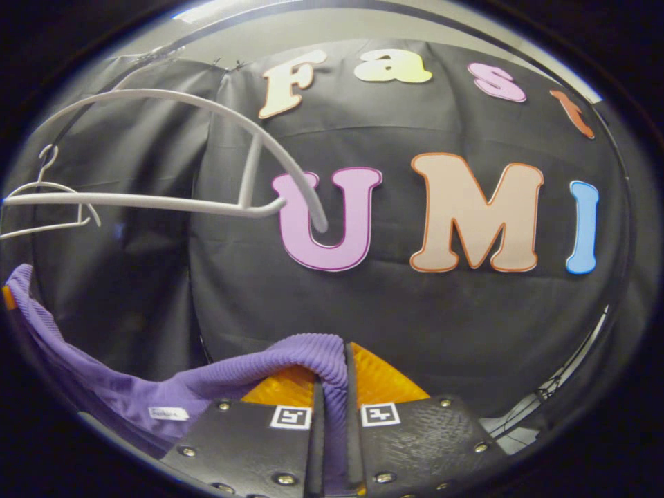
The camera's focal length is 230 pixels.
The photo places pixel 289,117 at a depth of 553 millimeters.
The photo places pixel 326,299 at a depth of 527 millimeters.
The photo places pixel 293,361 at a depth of 103 millimeters.
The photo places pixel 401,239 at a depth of 465 millimeters.
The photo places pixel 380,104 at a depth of 456 millimeters.
